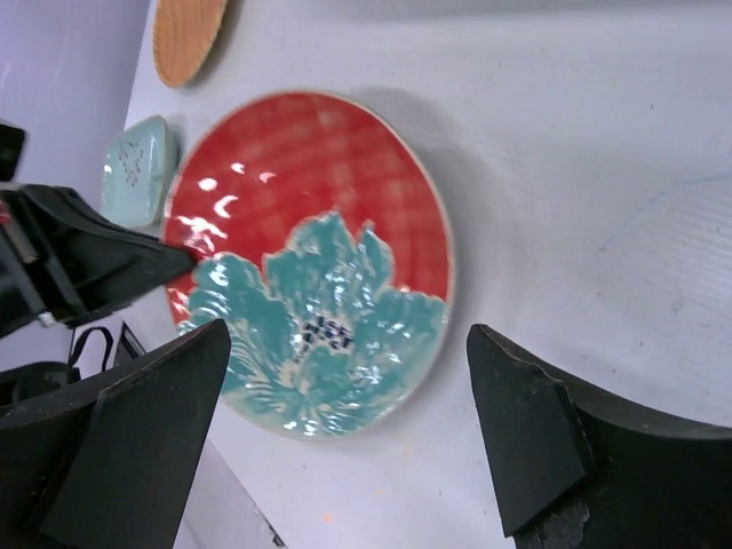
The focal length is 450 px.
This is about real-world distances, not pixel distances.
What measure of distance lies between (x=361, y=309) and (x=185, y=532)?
1.198 feet

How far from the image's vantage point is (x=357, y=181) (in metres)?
0.261

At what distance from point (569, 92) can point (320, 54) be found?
214 mm

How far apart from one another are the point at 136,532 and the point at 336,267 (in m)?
0.202

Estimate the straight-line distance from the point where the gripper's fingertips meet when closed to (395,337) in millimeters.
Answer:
110

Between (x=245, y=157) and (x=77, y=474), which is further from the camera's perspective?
(x=245, y=157)

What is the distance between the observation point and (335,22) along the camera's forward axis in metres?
0.351

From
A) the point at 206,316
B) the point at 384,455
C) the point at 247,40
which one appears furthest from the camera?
the point at 247,40

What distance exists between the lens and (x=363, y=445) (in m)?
0.305

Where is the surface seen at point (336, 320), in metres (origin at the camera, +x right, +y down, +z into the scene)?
(-0.019, 0.025, 0.284)

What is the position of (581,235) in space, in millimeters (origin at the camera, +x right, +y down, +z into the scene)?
(105, -23, 217)

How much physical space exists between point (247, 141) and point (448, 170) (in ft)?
0.424

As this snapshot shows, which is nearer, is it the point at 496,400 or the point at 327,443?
the point at 496,400

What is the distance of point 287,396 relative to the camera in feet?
0.972

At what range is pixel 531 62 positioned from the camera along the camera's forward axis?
23.9 cm

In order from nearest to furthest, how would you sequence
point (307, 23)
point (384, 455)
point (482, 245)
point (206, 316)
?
point (482, 245)
point (384, 455)
point (206, 316)
point (307, 23)

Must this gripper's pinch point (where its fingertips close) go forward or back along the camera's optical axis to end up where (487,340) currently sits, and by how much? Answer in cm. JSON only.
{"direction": "back", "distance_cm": 2.1}

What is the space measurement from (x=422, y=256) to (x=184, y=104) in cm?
42.8

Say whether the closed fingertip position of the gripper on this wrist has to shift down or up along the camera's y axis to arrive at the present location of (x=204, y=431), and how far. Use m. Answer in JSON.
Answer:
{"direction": "down", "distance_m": 0.026}

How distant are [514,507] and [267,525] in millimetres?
329

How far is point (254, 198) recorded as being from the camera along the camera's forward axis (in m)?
0.301

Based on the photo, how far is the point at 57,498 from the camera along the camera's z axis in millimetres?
66

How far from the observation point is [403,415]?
284mm

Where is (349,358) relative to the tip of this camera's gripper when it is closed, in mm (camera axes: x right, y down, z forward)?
(-4, 31, 128)

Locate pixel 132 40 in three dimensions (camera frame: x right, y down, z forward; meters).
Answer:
(-0.355, -0.365, 0.671)

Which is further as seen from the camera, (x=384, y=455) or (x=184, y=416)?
(x=384, y=455)

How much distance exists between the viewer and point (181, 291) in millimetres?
323
